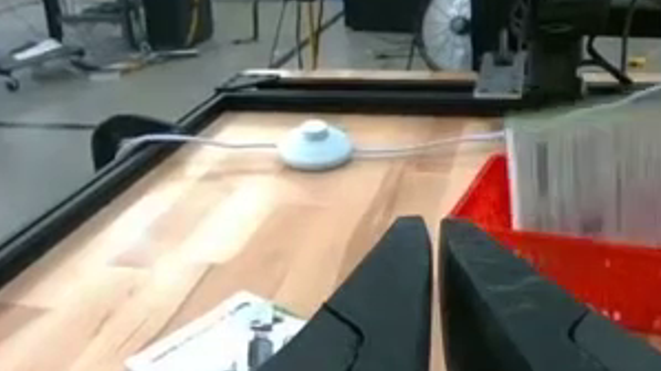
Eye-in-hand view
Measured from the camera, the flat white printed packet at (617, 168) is 40.3cm away.
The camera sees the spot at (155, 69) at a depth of 355.1cm.
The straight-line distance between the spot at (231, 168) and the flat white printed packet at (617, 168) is 38.1cm.
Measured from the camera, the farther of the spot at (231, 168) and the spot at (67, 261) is the spot at (231, 168).
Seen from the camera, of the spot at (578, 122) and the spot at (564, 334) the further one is the spot at (578, 122).
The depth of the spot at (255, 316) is 44.4cm.
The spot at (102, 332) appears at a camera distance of 46.6cm.
